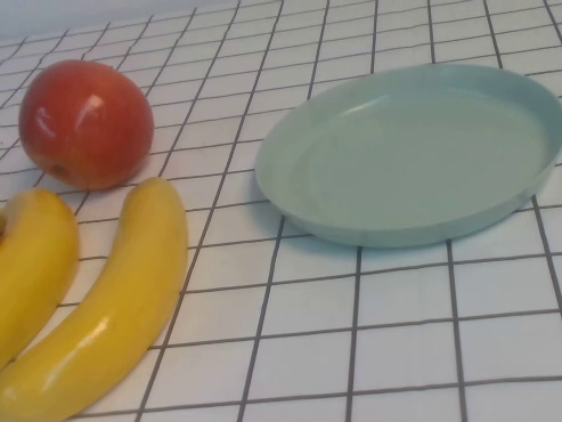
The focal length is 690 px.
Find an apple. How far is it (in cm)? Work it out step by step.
Pixel: (84, 124)
Opposite edges: (59, 178), (113, 70)
Span in the image = sqrt((113 - 59)^2 + (178 - 70)^2) = 121 px
Actual span: about 8.9 cm
Distance from the camera = focal length * actual span / span in the image = 690 * 8.9 / 121 = 50.8 cm
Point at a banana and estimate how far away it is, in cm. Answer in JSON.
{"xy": [87, 354], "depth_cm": 33.9}
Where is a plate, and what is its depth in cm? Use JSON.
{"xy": [418, 154], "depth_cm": 48.9}
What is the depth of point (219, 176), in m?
0.524
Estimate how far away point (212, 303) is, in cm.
40.4
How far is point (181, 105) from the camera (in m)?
0.641
